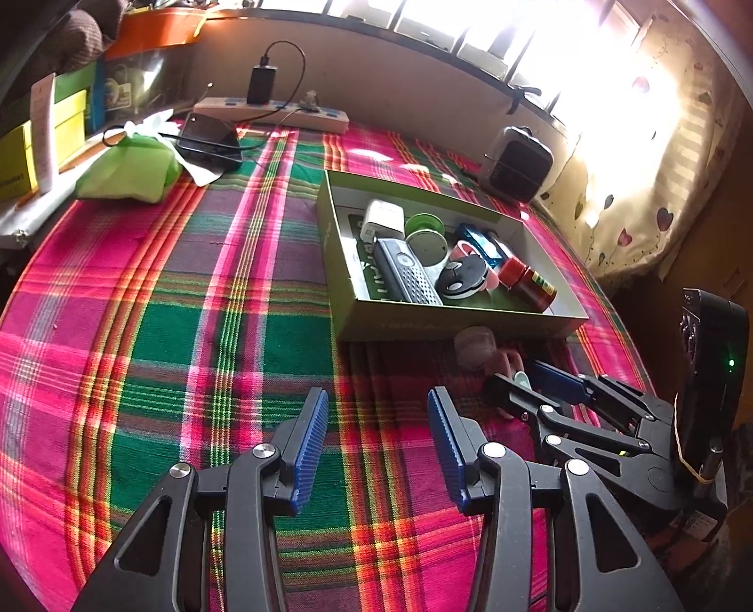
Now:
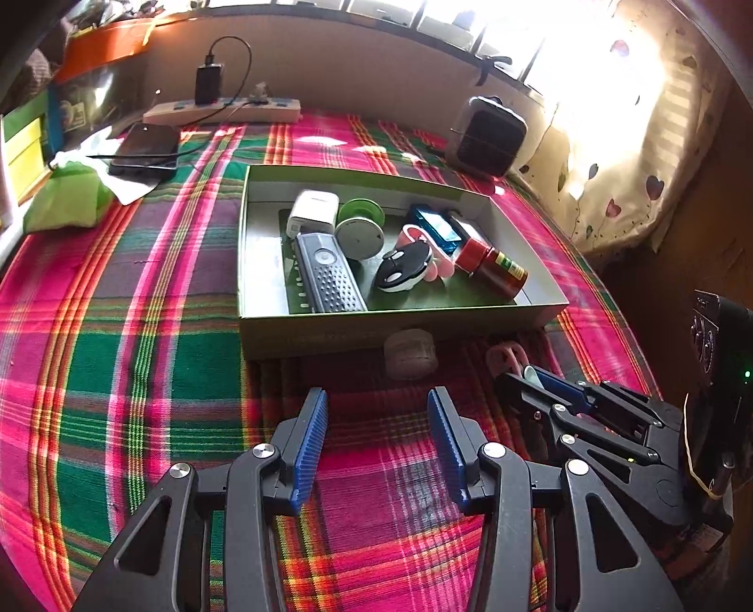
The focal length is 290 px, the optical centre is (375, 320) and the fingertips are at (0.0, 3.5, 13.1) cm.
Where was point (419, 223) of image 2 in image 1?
[468, 240]
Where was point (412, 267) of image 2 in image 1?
[473, 278]
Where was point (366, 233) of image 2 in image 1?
[433, 244]
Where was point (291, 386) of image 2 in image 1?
[376, 367]
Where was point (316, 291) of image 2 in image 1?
[404, 287]
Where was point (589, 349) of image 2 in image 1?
[601, 362]
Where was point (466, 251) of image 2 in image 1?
[507, 268]
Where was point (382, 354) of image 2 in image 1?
[452, 345]
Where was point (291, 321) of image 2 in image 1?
[392, 308]
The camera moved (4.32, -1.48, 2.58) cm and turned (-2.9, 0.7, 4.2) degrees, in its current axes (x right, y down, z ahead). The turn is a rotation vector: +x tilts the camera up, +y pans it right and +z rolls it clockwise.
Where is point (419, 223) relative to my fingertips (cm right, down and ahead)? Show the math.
Same point in image 1: (468, 240)
Lens distortion: too large to triangulate
Estimated depth: about 24.6 cm
Right of the camera: about 3.9 cm
Down from the camera: about -8.5 cm
Offset = (right, down, depth) - fingertips = (3.9, -8.5, 24.6) - (0.0, 3.5, 13.1) = (3.9, -12.0, 11.5) cm
Between the fingers? no
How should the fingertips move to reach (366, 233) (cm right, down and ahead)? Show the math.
Same point in image 1: (433, 244)
Lens distortion: small
Corrected for the turn = (433, 244) rotated by (2.9, -0.7, -4.2) degrees = (424, 224)
Disparity in x = 424 - 366 = 58 px
Pixels from centre = 424 - 375 = 49 px
Depth = (focal length * move right - pixels from centre * move ahead) / disparity = (290 * 4.32 - 49 * 2.58) / 58 = (1252.8 - 126.42) / 58 = 1126.38 / 58 = 19.4 cm
Right of the camera: about -0.6 cm
Down from the camera: about -6.0 cm
Offset = (right, down, depth) - fingertips = (-0.6, -6.0, 19.4) - (0.0, 3.5, 13.1) = (-0.6, -9.5, 6.3) cm
Between the fingers? no
